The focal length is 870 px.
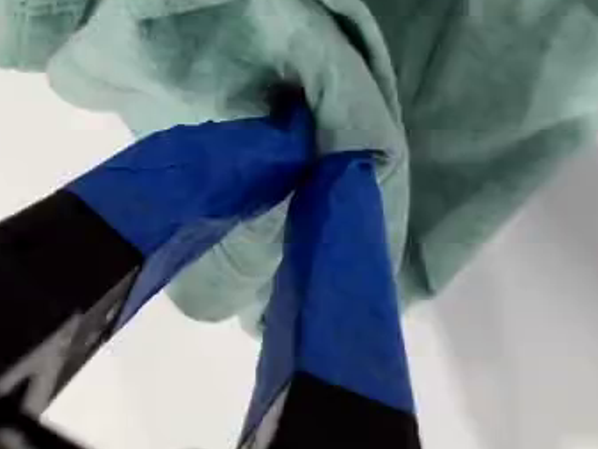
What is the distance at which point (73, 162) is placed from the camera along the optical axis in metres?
0.35

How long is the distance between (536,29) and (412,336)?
0.11 metres

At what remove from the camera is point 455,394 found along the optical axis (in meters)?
0.27

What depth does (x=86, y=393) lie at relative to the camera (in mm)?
361

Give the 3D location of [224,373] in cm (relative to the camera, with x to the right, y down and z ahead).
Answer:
(-2.7, 5.4, 31.9)

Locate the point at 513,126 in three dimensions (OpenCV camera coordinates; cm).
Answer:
(5.2, -2.3, 20.8)

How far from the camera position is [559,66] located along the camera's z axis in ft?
0.65

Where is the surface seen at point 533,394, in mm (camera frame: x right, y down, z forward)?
(67, 49, 253)

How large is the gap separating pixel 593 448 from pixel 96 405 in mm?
200

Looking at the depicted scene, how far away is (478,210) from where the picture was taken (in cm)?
22.4

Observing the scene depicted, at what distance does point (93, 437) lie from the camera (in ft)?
1.19

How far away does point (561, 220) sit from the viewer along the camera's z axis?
23.8cm

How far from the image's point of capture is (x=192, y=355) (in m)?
0.33

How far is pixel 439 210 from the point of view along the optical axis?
0.749 feet

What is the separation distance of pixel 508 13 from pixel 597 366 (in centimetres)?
10.2
